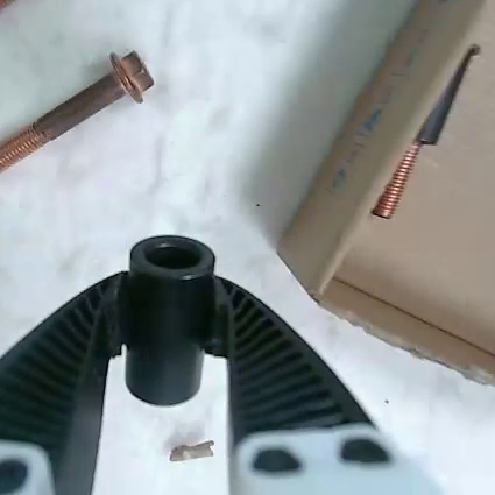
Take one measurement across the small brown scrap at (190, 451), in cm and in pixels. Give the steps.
Physical span: about 1.8 cm
Edges: (170, 454), (212, 448)
Span in pixels = sqrt((212 - 170)^2 + (454 - 448)^2) = 42 px
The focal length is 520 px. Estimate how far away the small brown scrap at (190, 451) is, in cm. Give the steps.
Depth = focal length * physical span / span in pixels = 520 * 1.8 / 42 = 22.3 cm
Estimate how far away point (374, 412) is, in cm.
23.1
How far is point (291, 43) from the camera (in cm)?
20.0
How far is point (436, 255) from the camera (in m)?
0.22
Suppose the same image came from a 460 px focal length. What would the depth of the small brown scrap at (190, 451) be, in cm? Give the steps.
Depth = focal length * physical span / span in pixels = 460 * 1.8 / 42 = 19.7 cm
